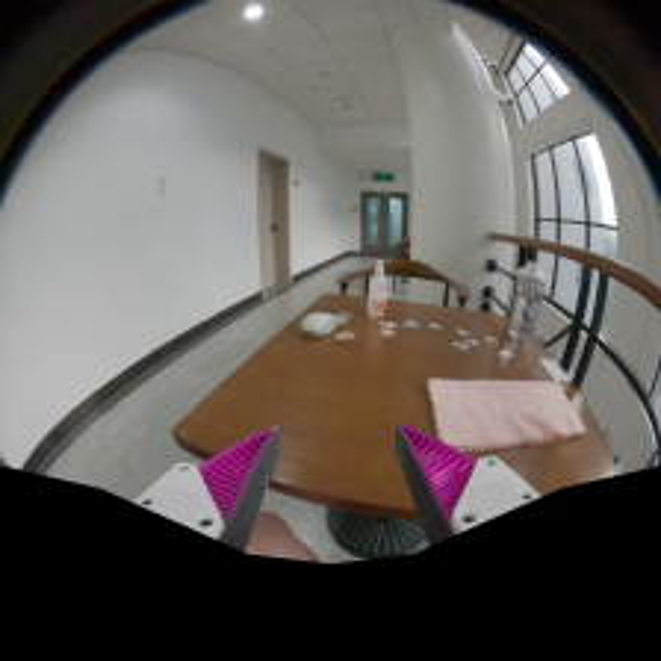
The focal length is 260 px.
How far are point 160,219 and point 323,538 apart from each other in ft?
7.808

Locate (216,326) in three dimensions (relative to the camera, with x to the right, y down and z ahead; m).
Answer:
(-1.202, -0.039, 2.539)

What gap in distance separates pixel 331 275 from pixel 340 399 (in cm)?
464.6

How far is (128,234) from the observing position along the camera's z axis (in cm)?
136.9

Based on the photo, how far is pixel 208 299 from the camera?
7.932 feet

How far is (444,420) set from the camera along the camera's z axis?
318 millimetres

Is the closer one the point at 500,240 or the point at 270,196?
the point at 500,240

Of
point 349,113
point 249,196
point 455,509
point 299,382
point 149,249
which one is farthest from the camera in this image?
point 349,113

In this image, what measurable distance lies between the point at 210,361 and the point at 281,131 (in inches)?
140.93

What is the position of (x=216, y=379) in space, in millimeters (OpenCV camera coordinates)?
(-793, 343, 1651)

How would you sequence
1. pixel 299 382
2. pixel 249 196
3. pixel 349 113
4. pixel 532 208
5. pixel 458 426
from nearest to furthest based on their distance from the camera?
pixel 458 426 < pixel 299 382 < pixel 249 196 < pixel 349 113 < pixel 532 208

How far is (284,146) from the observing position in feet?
10.751

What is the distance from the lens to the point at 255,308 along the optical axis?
3096 mm

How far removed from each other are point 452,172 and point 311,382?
1.751 meters

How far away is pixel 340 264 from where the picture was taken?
20.034ft

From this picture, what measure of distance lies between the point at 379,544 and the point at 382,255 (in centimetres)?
726.5

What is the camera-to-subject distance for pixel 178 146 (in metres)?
1.538

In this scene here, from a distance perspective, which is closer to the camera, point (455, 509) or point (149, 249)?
point (455, 509)

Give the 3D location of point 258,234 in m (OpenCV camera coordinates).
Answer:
(-0.950, -1.242, 3.123)

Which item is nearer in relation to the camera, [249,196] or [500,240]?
[500,240]

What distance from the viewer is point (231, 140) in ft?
7.171

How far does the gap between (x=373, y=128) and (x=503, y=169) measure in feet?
13.191

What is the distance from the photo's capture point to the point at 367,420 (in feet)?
1.097
